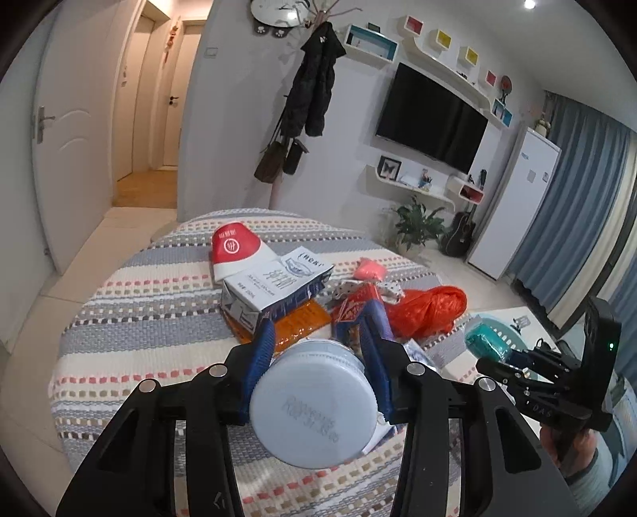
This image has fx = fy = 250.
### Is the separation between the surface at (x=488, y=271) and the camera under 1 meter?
No

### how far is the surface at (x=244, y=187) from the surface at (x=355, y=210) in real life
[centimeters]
Around 90.5 centimeters, point to point.

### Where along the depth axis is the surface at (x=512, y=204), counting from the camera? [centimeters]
It's 187.1 centimeters away.

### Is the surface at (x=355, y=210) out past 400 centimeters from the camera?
No

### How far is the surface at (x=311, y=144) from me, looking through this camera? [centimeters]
Roughly 157.0 centimeters.

